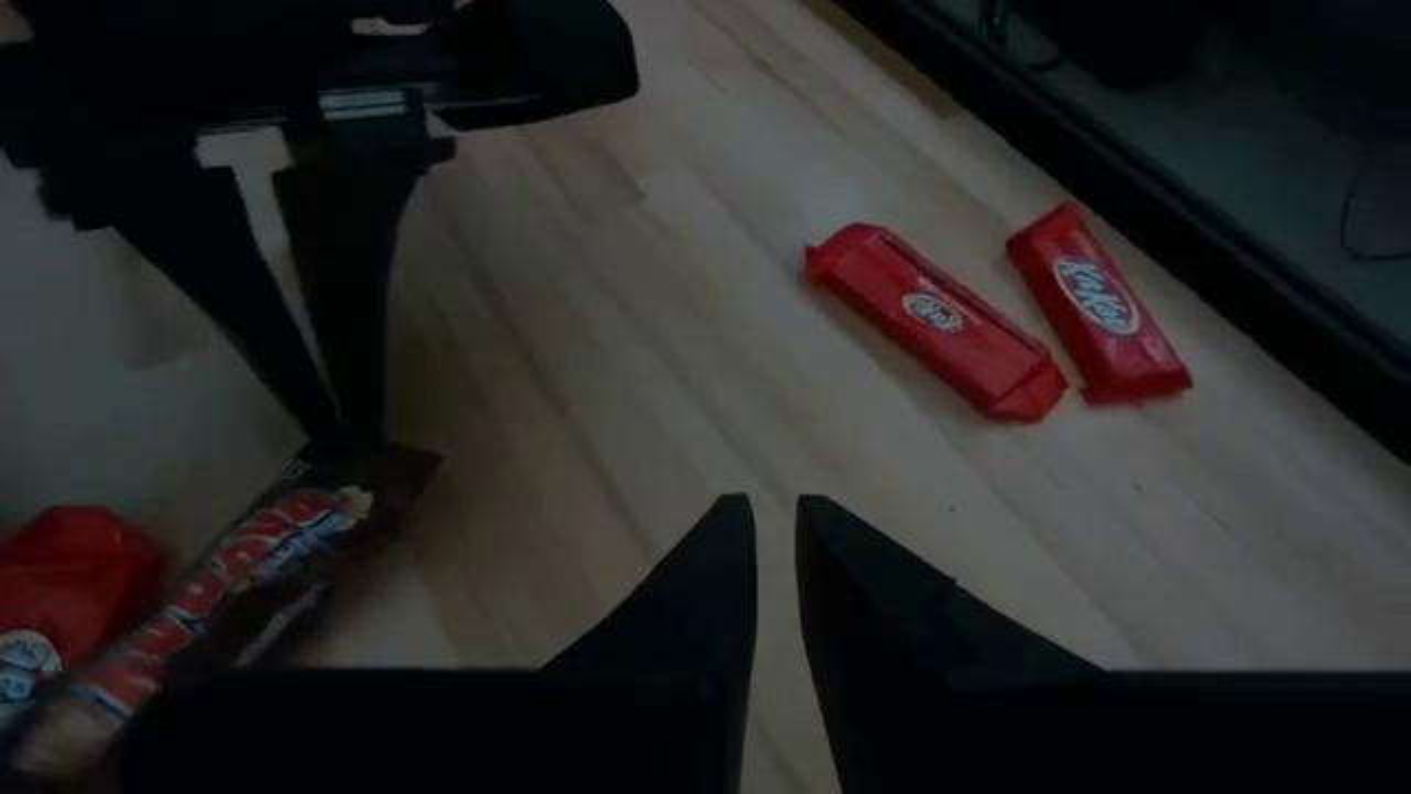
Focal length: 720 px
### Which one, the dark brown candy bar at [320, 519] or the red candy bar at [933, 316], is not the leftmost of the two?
The red candy bar.

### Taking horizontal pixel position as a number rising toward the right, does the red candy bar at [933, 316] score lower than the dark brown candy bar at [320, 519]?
No.

